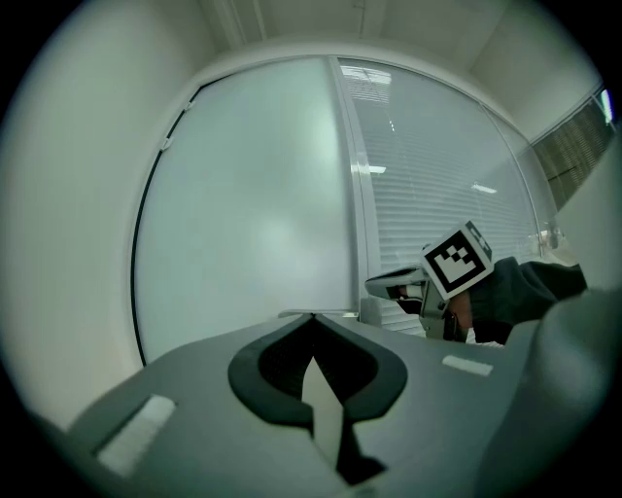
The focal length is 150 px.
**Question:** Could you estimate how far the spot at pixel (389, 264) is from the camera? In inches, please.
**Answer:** 13.0 in

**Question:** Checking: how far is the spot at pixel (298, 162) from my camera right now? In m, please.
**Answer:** 0.382 m

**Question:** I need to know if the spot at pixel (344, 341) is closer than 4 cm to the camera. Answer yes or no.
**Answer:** no

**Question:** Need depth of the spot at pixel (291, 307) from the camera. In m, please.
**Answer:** 0.325 m

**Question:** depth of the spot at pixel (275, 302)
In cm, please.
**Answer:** 33.1 cm

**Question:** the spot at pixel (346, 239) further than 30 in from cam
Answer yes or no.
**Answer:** no

